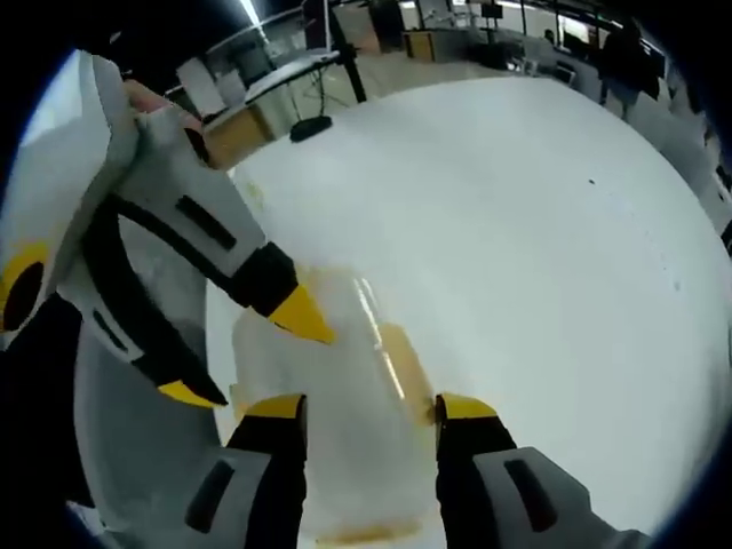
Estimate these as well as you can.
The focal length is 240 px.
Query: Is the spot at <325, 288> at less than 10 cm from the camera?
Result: No
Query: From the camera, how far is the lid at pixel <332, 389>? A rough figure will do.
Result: 19 cm
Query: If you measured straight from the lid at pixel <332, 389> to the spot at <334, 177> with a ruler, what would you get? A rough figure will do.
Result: 29 cm
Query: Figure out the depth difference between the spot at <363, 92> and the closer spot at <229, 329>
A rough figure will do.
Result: 39 cm
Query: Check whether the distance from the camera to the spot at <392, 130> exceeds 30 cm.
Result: Yes
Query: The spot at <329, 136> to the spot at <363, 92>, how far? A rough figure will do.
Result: 43 cm
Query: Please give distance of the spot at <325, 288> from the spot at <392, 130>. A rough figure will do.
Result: 32 cm
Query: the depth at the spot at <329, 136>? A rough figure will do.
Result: 42 cm
